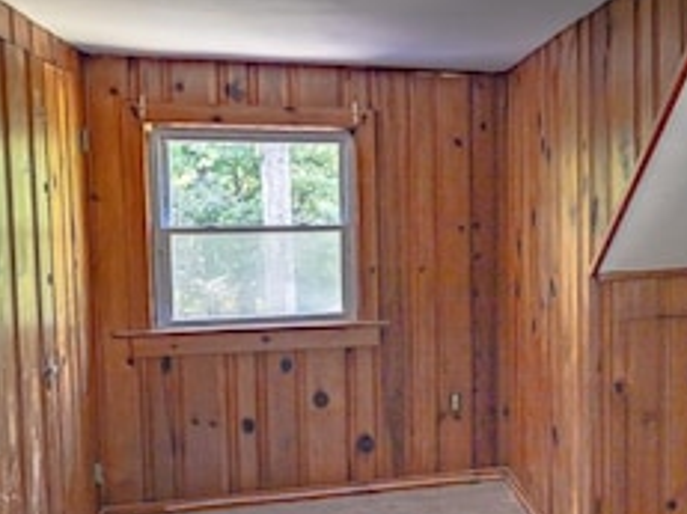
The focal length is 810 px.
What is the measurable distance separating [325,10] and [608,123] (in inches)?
42.4

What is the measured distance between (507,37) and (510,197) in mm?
1054

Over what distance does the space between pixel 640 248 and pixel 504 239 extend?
1574mm

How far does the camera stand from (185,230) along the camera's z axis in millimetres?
4245

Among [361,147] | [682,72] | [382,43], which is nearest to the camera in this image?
[682,72]

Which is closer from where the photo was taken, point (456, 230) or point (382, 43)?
point (382, 43)

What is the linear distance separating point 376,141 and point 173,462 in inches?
72.9

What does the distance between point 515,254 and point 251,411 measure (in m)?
1.53

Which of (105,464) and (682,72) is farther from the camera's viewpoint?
(105,464)

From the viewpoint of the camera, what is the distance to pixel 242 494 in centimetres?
427

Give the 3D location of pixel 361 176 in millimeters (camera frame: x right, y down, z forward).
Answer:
(129, -407, 4225)

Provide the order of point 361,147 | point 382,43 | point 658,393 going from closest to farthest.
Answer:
1. point 658,393
2. point 382,43
3. point 361,147

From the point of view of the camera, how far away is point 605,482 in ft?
9.27

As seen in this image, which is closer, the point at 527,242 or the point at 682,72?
the point at 682,72

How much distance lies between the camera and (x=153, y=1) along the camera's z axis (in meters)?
3.00

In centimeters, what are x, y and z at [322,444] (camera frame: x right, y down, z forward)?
(-6, 96, 430)

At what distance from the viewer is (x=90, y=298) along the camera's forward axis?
4181mm

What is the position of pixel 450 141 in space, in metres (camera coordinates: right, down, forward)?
(0.58, -0.61, 4.24)

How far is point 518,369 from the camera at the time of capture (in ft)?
13.2

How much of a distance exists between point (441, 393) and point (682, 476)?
1658 millimetres

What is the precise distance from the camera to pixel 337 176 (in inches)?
168

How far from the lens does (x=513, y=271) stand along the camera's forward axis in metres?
4.09

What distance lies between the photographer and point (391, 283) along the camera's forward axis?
4.29 metres
